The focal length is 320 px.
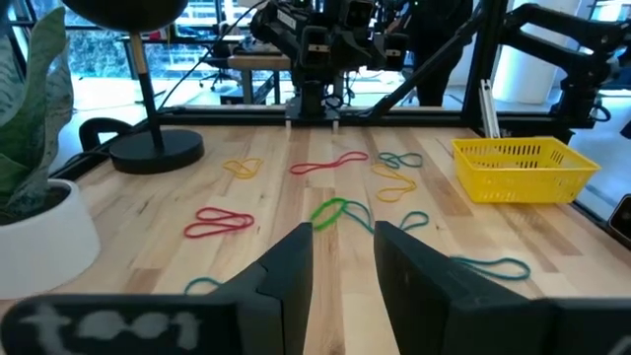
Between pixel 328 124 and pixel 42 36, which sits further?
pixel 328 124

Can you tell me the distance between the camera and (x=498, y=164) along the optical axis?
19.74 inches

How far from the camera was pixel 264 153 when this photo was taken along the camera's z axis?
23.51 inches

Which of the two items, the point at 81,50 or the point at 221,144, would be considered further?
the point at 81,50

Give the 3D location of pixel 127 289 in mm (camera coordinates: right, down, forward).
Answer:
(-179, 102, 299)

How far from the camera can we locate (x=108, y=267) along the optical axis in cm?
32.4

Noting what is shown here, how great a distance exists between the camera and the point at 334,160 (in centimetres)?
57.0

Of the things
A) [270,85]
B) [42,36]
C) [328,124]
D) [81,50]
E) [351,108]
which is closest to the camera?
[42,36]

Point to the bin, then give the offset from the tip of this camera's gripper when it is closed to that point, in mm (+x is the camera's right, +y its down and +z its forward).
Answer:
(523, 171), offset (247, -31, 287)

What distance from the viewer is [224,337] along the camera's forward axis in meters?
0.036

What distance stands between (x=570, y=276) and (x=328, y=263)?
0.797ft

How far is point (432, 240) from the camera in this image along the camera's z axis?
0.369m

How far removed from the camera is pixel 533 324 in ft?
0.132

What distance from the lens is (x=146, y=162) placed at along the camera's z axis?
0.509 m

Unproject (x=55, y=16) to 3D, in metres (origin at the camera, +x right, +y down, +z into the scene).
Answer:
(-0.178, -0.112, 0.215)

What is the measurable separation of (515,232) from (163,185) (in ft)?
1.587

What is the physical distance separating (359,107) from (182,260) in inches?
24.50

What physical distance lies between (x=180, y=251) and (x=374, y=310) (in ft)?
0.698

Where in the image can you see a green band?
[335, 209]
